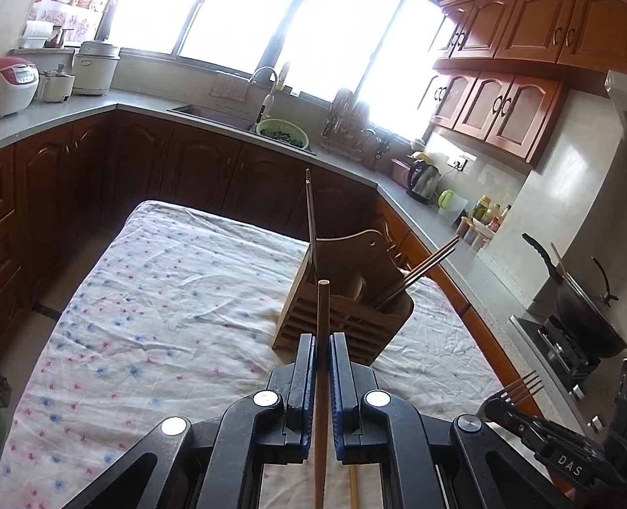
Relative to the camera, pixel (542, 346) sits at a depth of 62.5 cm.
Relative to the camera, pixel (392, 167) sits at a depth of 195.5 cm.
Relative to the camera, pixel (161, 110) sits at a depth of 123.2 cm.
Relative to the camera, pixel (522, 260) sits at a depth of 93.2 cm.
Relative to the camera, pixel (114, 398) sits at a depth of 23.4 cm.
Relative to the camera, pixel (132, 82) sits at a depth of 152.4 cm.
